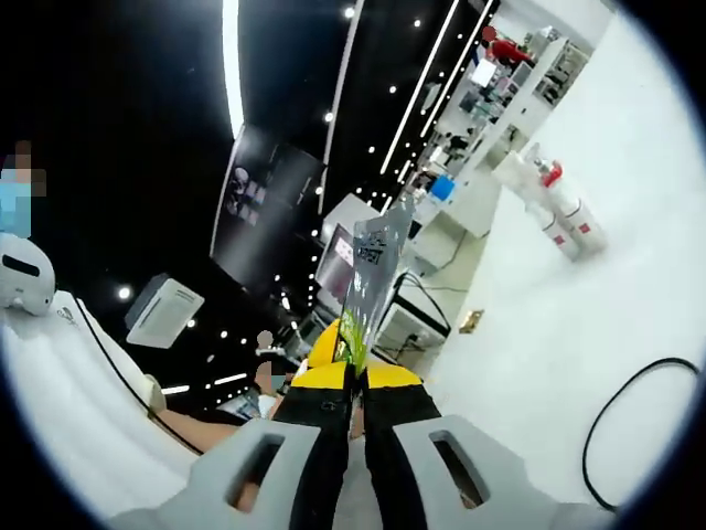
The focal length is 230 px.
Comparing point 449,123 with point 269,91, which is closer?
point 269,91

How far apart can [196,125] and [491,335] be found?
7.875 feet

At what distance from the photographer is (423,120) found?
4.729 m

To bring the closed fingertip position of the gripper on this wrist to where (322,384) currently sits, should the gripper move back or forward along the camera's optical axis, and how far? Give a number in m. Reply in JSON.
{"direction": "back", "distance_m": 0.045}

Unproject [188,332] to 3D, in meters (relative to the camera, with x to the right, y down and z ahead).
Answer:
(-2.919, 1.254, 3.175)

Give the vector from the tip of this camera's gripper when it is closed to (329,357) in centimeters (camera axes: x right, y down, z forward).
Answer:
(-3.0, 1.4, 3.1)

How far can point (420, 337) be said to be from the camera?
209.5cm

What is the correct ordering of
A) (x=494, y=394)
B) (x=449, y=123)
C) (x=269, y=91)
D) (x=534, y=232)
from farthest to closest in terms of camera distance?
1. (x=449, y=123)
2. (x=269, y=91)
3. (x=534, y=232)
4. (x=494, y=394)

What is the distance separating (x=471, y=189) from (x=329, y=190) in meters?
2.857

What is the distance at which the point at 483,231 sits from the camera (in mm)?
2724

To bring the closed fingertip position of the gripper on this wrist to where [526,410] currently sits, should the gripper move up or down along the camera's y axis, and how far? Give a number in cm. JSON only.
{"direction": "down", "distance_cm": 11.7}

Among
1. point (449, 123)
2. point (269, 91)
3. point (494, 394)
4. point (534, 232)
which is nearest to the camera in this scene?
point (494, 394)

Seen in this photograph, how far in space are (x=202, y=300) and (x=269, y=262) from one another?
7.971 feet

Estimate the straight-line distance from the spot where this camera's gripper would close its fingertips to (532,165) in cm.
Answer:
31.1

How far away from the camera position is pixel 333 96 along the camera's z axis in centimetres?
253.1

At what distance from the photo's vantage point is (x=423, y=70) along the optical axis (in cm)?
346.7

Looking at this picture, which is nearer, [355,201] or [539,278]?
[539,278]

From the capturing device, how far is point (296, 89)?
204.5cm

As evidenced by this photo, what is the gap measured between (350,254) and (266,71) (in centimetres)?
217.2

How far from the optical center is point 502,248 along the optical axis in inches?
20.77

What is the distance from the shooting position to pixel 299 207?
0.671 m

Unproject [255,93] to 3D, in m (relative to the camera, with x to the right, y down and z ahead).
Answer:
(-0.982, -1.649, 1.703)

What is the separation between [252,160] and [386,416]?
0.778m

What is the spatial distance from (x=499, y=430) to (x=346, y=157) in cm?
453.7

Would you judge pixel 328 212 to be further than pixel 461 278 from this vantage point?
Yes

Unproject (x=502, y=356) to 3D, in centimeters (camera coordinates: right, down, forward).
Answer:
(23.0, 14.8, 29.0)

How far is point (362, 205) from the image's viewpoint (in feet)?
16.364
